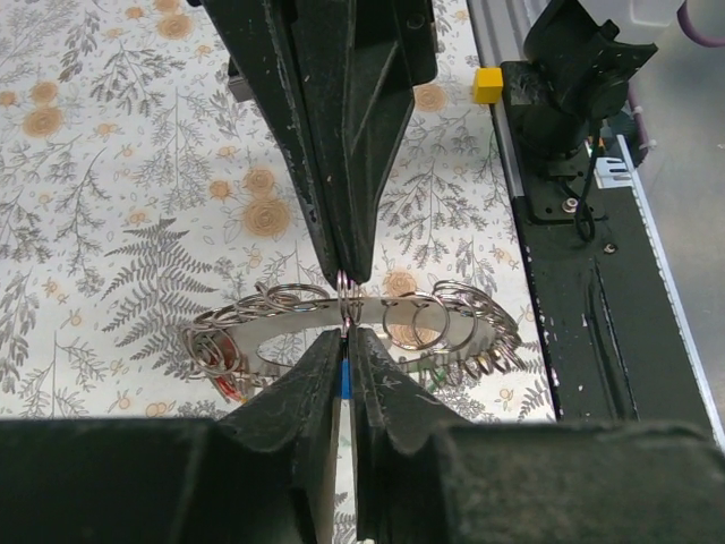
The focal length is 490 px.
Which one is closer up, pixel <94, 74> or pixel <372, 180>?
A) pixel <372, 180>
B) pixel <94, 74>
A
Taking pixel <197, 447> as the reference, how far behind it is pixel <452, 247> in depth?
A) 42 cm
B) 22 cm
A
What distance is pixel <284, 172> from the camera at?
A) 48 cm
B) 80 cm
A
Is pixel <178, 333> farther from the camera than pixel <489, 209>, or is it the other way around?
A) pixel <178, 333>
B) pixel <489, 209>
B
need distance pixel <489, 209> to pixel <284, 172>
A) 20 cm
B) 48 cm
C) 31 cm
A
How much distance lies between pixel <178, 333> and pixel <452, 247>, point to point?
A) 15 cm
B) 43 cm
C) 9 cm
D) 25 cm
D
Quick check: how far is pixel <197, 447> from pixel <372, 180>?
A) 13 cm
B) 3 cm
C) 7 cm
A
